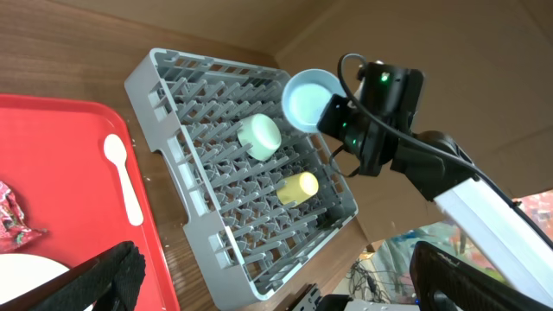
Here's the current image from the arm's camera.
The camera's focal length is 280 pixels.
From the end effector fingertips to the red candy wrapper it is 15.4 inches.
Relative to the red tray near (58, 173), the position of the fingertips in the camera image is lower.
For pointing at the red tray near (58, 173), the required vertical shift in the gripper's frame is down.
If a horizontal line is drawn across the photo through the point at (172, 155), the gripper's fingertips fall below it.
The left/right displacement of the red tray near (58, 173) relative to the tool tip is 12.5 inches to the left.
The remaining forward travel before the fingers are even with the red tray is 11.0 inches.
